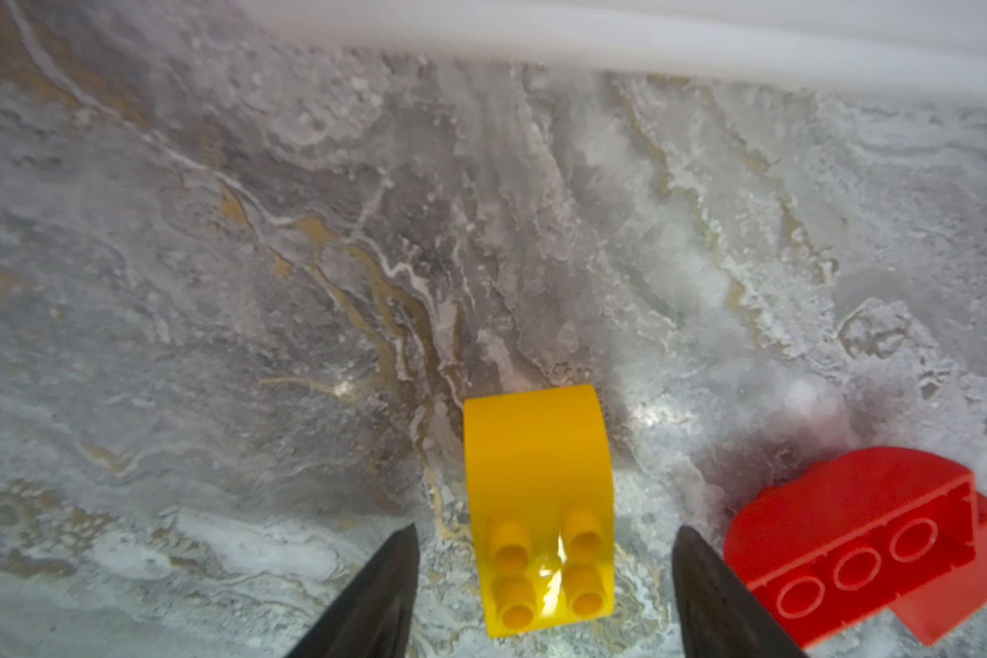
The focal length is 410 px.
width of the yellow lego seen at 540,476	3 cm.
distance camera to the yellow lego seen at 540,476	9 cm.
